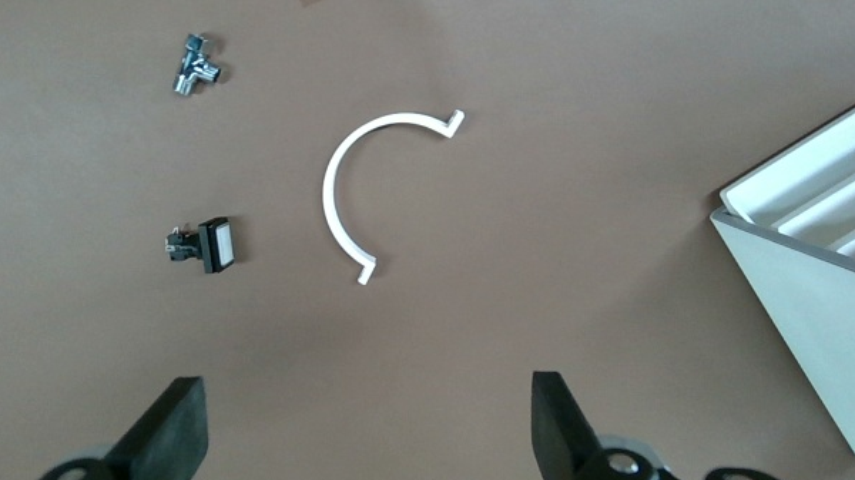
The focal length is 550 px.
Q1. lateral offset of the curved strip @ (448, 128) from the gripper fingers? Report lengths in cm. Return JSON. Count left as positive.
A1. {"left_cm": -5.0}

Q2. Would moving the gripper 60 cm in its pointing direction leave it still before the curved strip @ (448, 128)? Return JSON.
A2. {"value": false}

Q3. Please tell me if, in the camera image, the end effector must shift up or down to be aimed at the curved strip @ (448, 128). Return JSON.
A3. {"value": "up"}

